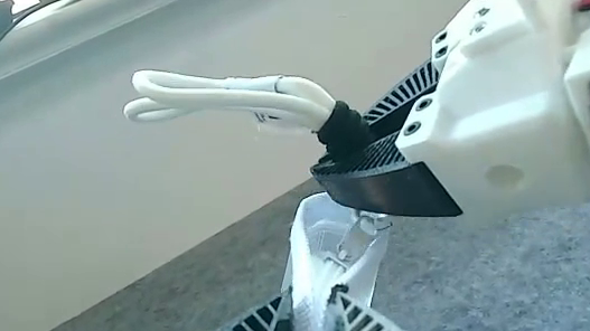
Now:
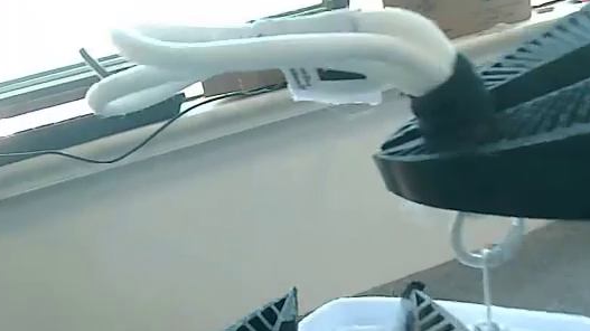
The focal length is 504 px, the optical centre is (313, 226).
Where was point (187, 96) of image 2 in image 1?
[15, 4]
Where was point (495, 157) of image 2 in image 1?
on the gripper
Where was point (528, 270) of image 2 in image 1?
hidden
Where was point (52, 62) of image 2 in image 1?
out of view
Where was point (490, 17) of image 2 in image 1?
out of view
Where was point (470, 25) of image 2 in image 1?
out of view
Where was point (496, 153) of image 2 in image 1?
on the gripper
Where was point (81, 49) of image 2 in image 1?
out of view
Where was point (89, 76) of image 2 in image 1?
out of view
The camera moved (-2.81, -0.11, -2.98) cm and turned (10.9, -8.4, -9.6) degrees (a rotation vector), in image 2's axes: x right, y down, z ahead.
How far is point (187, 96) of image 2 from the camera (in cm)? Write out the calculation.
Match in image 1: (15, 4)
Lens distortion: small
Corrected for the turn = (15, 4) rotated by (-10.9, 8.4, 9.6) degrees = (150, 87)
Shift in x = 150 - 187 = -37 px
Pixels from centre = 150 - 313 = -163 px
Depth = (focal length * move right - pixels from centre * move ahead) / shift = (504 * (-2.81) - (-163) * (-2.98)) / (-37) = (-1416.24 - 485.74) / (-37) = -1901.98 / (-37) = 51.4 cm
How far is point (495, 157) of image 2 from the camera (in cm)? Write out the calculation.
Match in image 1: it moves with the camera, so can't triangulate
Depth ~ 10.1 cm
